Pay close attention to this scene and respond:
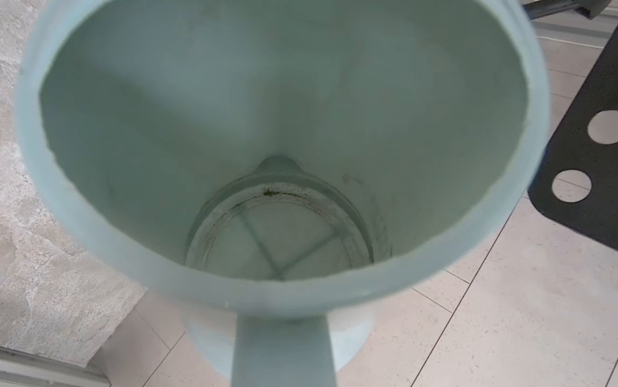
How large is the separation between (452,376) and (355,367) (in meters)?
0.098

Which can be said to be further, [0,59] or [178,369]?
[178,369]

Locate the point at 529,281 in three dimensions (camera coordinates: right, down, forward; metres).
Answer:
(0.235, 0.089, 0.404)

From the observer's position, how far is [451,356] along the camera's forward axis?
0.384m

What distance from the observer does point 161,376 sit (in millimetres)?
437

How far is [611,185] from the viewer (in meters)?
0.270

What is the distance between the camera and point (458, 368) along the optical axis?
1.236ft

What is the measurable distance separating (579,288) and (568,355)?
0.219ft

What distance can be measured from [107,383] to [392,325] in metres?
0.368

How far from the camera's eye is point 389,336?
40.8 centimetres

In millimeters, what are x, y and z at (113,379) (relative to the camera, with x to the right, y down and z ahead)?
(-258, 228, 447)

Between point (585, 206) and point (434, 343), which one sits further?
point (434, 343)

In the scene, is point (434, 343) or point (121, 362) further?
point (121, 362)

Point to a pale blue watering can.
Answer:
(284, 115)

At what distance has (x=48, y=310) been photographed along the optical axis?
1.125 feet

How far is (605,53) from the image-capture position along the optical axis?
0.278 m

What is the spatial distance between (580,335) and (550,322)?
2.5cm

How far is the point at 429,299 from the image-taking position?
41.8cm
